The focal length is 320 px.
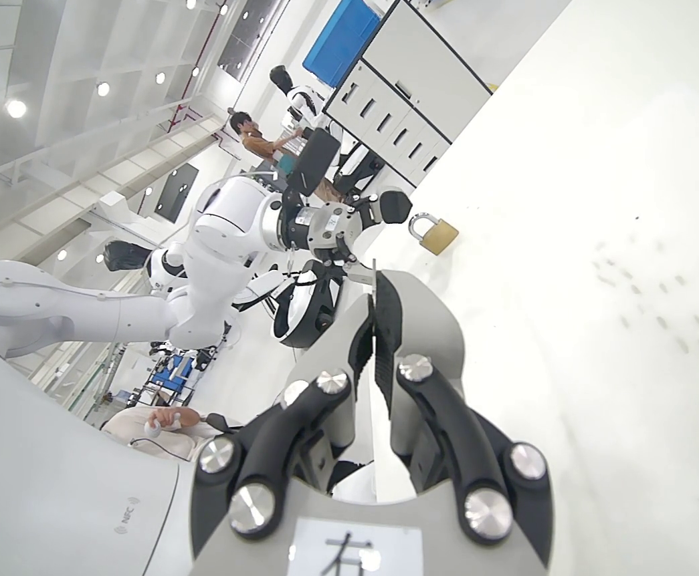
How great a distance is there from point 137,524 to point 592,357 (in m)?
0.467

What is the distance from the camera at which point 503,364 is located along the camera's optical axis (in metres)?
0.262

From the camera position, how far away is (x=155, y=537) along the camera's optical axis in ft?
1.086

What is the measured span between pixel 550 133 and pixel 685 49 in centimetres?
12.7

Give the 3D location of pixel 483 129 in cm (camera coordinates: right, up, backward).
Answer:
(21.0, 24.6, -48.8)

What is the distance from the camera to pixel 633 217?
0.220 metres

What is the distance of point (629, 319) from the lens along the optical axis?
192 mm

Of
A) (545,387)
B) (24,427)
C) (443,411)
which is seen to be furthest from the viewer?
(24,427)

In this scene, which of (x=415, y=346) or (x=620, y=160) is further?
(x=620, y=160)

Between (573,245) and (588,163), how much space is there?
0.089m

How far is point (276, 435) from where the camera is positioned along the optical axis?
0.235 feet

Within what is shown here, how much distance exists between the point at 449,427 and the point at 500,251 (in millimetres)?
299

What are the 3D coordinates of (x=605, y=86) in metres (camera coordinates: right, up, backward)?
(0.256, 0.202, -0.300)

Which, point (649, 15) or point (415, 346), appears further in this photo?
point (649, 15)

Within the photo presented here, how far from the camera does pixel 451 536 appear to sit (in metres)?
0.052

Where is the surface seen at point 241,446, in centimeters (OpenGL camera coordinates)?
(-2.4, -3.6, -7.2)

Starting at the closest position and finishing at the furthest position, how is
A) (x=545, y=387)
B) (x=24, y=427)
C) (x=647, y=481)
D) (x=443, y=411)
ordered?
(x=443, y=411)
(x=647, y=481)
(x=545, y=387)
(x=24, y=427)

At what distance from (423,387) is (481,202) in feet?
1.241

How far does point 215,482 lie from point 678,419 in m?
0.214

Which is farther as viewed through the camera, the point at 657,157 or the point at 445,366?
the point at 657,157

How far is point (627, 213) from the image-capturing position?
0.737ft

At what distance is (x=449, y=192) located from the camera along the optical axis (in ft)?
1.606

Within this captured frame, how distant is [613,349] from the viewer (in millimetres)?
193
